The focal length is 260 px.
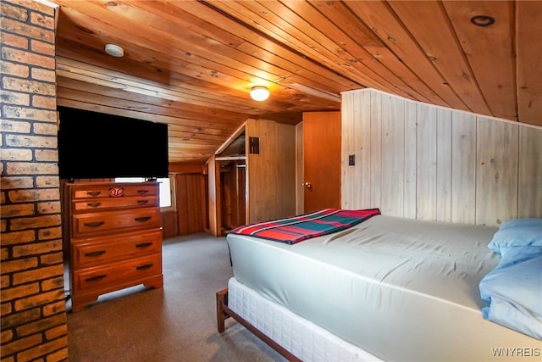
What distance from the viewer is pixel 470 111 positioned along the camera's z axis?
7.02 feet

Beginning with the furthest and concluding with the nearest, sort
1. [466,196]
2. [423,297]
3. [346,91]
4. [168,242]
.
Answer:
[168,242] > [346,91] > [466,196] > [423,297]

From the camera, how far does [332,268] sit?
4.15 ft

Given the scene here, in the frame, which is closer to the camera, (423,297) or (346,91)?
(423,297)

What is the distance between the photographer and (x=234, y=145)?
183 inches

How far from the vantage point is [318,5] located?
3.33 feet

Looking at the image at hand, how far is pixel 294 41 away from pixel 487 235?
1.82 m

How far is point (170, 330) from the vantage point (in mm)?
1936

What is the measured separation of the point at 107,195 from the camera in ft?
7.93

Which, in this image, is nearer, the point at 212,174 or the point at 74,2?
the point at 74,2

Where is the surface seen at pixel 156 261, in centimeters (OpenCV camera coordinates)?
(-118, 83, 267)

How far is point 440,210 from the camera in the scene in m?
2.38

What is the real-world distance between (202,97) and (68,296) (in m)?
2.33

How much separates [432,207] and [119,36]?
282 cm

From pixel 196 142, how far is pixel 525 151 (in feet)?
12.2

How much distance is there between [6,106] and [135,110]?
5.72 feet

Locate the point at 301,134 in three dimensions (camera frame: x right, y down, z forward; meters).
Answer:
(0.54, -0.84, 4.68)

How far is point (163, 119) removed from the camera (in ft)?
10.5

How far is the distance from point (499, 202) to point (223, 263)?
2.88 metres

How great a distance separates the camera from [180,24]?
4.85 feet

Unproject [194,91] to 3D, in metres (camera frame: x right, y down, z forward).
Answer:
(-0.80, -0.94, 2.72)

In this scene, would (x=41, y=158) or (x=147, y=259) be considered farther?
(x=147, y=259)

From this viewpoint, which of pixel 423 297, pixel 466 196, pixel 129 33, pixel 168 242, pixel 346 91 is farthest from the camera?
pixel 168 242
